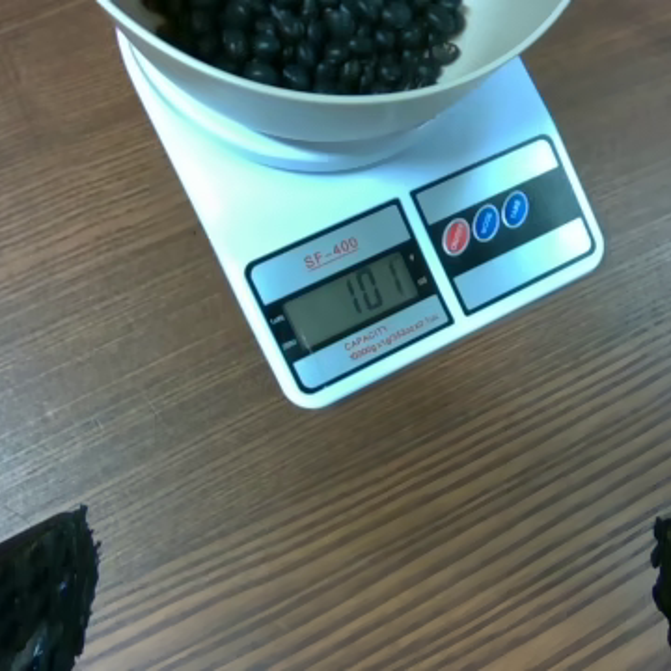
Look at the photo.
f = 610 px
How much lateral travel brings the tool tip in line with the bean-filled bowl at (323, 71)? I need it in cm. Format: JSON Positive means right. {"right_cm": -2.2}
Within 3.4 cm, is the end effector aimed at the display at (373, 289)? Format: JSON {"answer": true}
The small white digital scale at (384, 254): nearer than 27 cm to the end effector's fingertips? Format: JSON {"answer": true}
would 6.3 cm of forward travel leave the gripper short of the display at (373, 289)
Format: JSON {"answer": true}
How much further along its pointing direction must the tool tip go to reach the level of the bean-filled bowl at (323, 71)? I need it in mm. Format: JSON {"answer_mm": 155}
